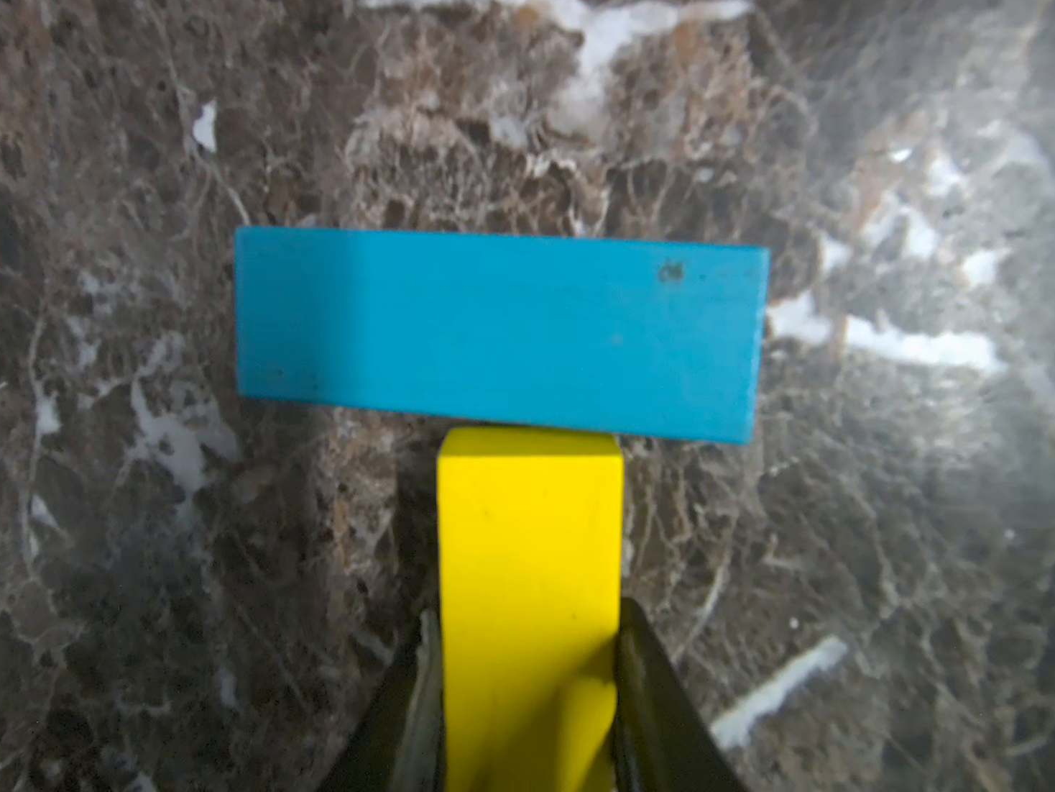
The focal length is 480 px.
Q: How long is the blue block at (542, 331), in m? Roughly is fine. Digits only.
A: 0.09
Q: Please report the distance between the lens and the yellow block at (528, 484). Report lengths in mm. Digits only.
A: 76
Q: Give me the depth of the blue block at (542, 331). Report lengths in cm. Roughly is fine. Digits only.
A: 8
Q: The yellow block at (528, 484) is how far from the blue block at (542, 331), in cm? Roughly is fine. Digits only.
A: 2
